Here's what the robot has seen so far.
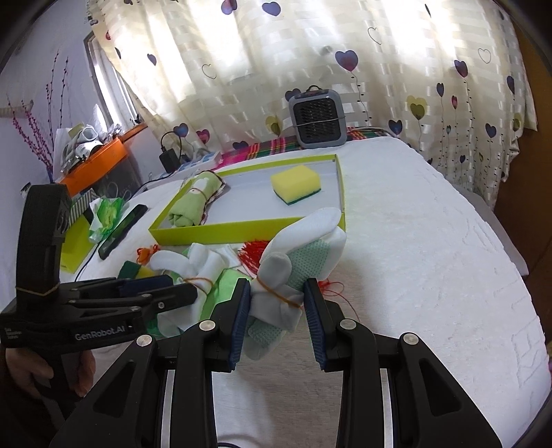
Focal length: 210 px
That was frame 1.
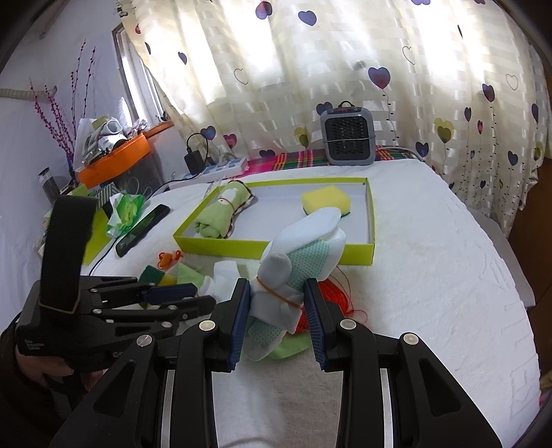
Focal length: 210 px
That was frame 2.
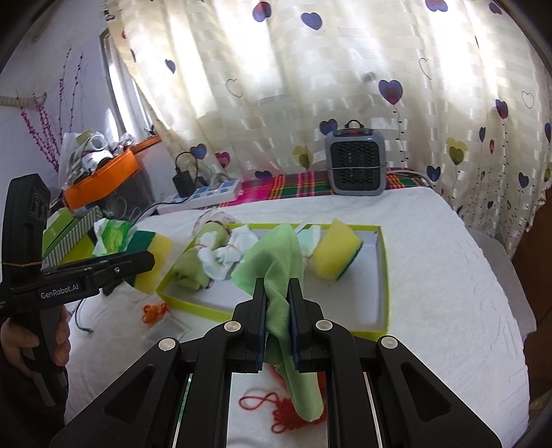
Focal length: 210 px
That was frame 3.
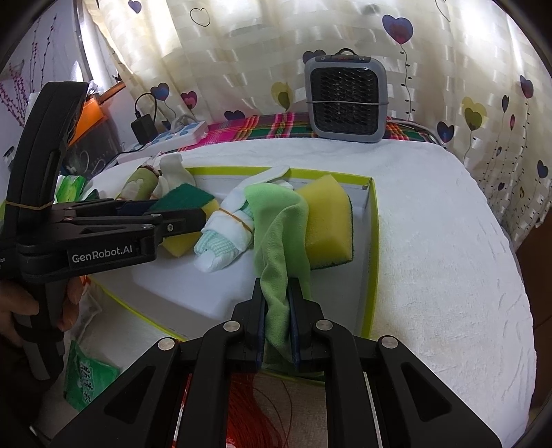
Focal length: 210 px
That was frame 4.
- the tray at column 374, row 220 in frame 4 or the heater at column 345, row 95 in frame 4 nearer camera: The tray.
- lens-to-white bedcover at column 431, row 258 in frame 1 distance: 167 millimetres.
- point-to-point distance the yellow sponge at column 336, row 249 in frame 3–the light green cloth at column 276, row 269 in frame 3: 141 millimetres.
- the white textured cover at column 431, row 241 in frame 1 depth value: 181 millimetres.
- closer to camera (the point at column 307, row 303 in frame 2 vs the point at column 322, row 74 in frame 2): The point at column 307, row 303 in frame 2.
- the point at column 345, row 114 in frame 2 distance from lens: 378 millimetres.
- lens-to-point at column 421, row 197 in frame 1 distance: 235 millimetres.
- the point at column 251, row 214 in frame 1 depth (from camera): 294 millimetres.
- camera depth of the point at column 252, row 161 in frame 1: 475 millimetres.
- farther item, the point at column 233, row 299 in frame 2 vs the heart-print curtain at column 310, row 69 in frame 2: The heart-print curtain at column 310, row 69 in frame 2.
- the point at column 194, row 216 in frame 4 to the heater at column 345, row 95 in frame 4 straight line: 246 millimetres.
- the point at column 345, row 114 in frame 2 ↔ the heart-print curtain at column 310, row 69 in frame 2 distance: 180 millimetres.
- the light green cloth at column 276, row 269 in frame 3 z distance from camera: 103 millimetres.
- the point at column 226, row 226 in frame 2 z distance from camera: 306 millimetres.
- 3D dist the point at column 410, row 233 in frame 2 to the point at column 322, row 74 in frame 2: 440 millimetres.
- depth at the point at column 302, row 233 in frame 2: 121 millimetres.
